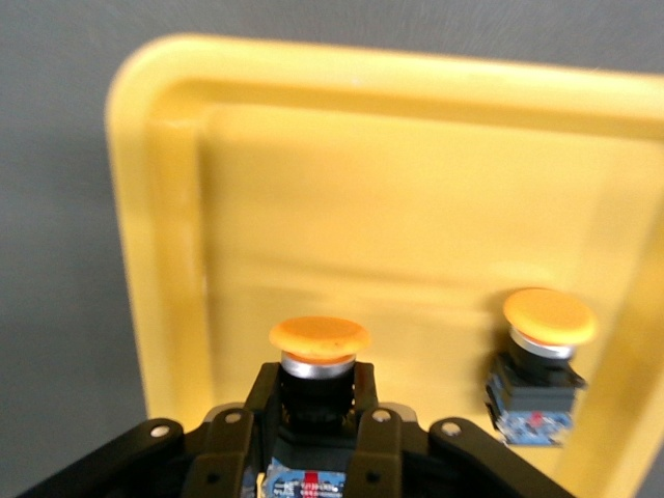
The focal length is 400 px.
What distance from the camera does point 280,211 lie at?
0.658 ft

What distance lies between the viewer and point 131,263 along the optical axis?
0.593ft

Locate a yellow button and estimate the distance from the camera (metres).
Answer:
(319, 354), 0.150 metres

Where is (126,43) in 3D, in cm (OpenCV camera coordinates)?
(-9.4, -9.3, 17.8)

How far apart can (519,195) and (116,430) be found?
28.8 cm

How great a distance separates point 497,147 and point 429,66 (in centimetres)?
5.4

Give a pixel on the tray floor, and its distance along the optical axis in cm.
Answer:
[363, 187], 19.4 cm

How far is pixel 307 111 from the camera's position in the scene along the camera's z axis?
18.2cm

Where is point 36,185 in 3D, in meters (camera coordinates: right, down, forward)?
(-0.155, -0.034, 0.206)

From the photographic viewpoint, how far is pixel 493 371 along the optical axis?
0.22 meters

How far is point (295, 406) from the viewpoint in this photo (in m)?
0.15

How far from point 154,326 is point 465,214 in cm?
16.1

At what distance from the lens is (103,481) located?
0.09 meters

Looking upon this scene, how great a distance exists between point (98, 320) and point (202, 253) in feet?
0.29

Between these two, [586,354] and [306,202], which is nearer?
[306,202]

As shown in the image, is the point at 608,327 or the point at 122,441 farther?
the point at 608,327

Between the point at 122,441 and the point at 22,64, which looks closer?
the point at 122,441

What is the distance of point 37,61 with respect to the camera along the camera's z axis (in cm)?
18.3

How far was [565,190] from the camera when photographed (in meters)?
0.19
